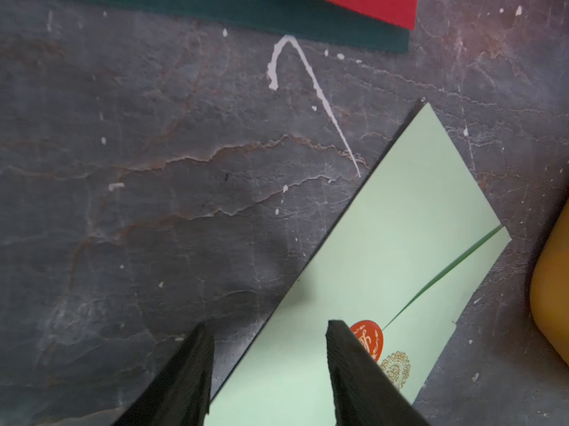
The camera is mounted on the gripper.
Prompt: Which direction, right or left, in the camera's frame, would you tell someone to slide the gripper so it sits level with the green envelope near column 397, row 269 side to side?
Response: right

Prompt: Which half of a non-mirrored copy of this photo contains the green envelope near column 397, row 269, left or right?
Response: right

